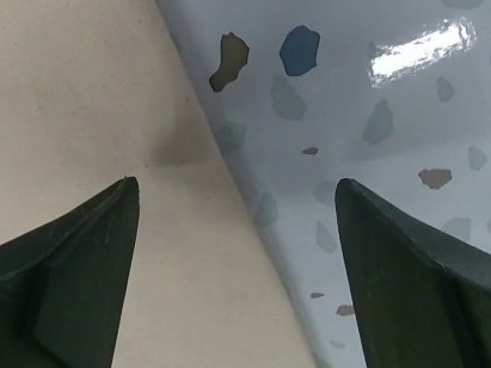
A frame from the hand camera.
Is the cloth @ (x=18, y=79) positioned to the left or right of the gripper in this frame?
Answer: left
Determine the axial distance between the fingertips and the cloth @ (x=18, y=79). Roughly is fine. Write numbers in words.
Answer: one inch
